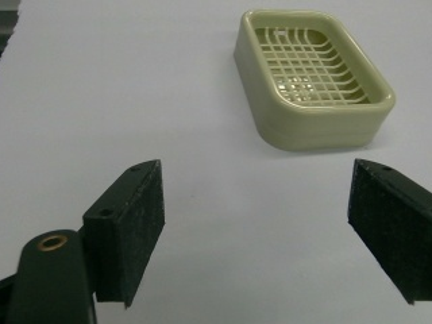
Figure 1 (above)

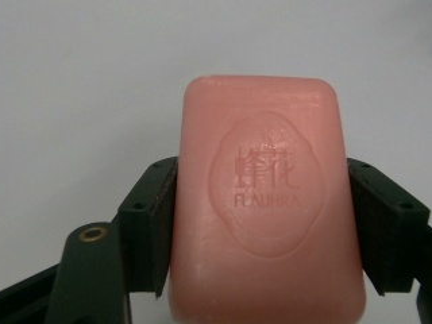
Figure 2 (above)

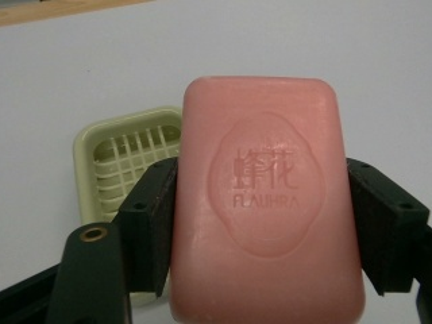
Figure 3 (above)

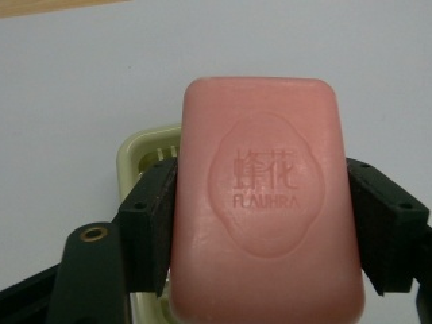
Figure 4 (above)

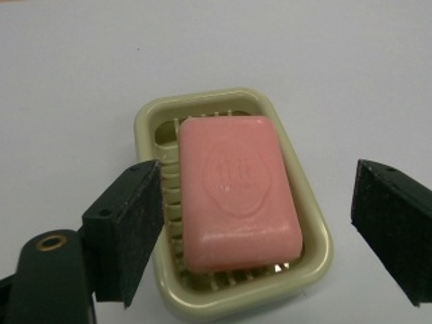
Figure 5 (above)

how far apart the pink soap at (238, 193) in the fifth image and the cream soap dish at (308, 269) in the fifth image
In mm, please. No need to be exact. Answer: approximately 48 millimetres
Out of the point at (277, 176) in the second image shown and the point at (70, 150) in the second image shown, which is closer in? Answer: the point at (277, 176) in the second image shown
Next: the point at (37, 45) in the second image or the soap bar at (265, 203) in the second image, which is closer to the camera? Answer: the soap bar at (265, 203) in the second image
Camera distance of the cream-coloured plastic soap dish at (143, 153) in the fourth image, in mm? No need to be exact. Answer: approximately 186 millimetres
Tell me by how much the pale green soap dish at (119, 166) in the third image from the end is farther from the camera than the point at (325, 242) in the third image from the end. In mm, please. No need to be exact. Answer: approximately 138 millimetres
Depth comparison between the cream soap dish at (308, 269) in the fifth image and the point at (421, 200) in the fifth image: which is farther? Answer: the cream soap dish at (308, 269) in the fifth image
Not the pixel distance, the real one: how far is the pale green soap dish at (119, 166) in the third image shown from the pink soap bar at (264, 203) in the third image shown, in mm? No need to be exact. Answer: approximately 158 millimetres
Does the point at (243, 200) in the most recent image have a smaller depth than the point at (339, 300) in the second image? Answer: no
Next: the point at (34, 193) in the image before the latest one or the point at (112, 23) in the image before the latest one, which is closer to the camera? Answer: the point at (34, 193) in the image before the latest one
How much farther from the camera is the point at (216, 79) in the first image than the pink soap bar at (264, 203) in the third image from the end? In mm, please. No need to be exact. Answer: 151 millimetres
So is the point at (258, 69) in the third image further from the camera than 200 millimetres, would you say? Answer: yes
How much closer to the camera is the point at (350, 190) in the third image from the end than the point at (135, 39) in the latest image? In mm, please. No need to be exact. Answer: 170 millimetres
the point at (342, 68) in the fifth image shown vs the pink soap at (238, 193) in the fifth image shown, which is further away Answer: the point at (342, 68) in the fifth image shown
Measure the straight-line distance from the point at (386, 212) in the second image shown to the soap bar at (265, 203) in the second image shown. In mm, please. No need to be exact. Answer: approximately 30 millimetres
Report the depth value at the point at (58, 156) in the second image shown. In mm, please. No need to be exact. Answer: approximately 166 millimetres
